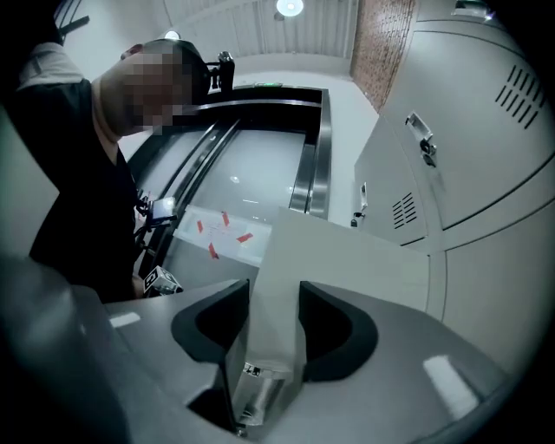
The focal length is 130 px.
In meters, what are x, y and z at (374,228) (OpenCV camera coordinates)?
(0.262, 0.026, 0.312)

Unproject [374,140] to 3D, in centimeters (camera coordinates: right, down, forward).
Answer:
(34.2, -28.3, 36.4)

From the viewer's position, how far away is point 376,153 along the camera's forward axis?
13.73 inches

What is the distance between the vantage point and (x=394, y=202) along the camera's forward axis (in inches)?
9.70

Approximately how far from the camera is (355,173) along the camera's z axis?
0.53 metres

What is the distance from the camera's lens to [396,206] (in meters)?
0.24

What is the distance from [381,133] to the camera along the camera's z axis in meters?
0.32

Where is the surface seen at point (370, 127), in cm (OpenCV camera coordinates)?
(68.0, -67.9, 72.8)

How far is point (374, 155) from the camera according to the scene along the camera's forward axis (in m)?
0.36

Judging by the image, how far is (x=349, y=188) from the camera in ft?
1.75

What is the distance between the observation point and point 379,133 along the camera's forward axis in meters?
0.33

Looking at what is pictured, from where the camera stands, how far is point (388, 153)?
0.916ft
